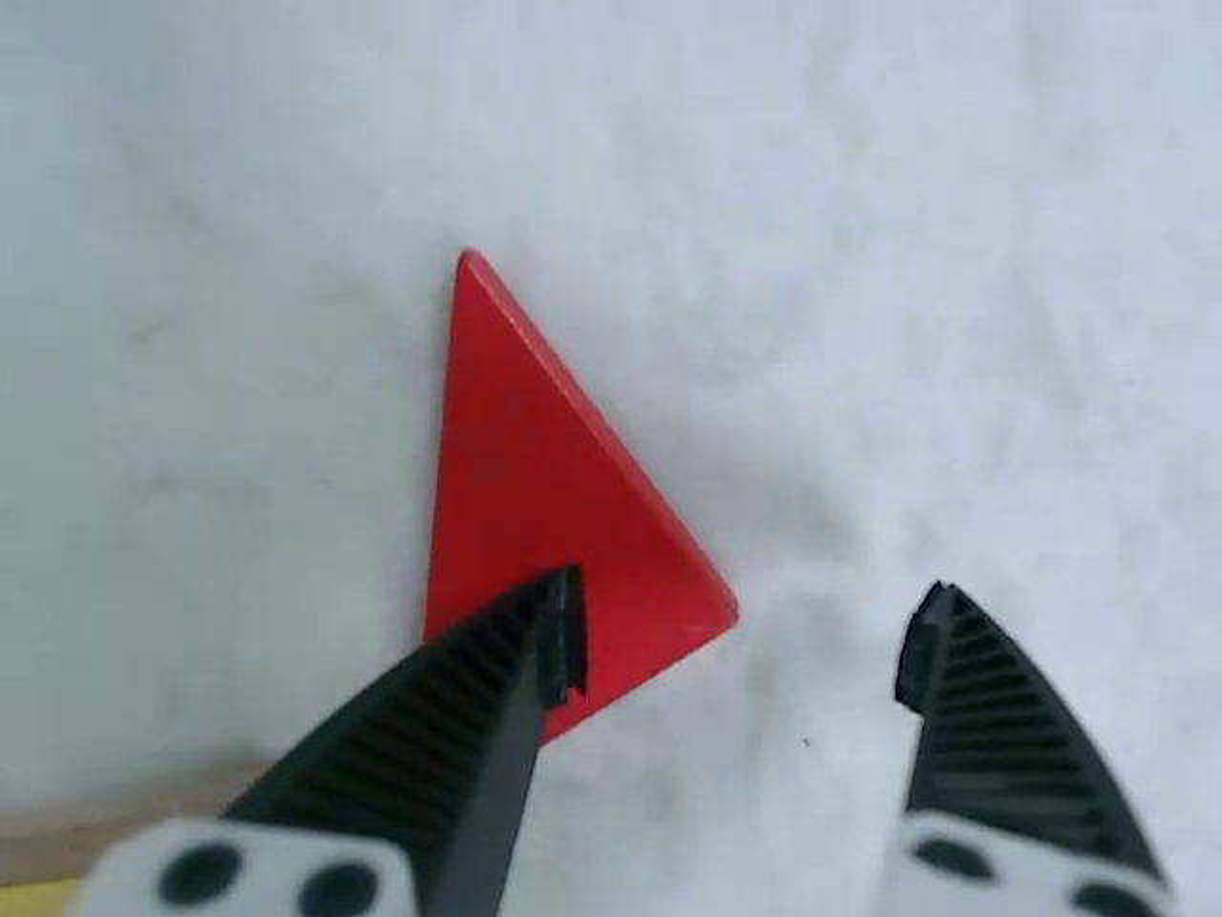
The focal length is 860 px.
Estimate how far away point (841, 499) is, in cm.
13.9
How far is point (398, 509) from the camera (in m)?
0.145
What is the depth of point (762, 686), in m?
0.149
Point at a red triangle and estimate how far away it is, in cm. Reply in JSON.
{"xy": [541, 488], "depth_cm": 13.3}
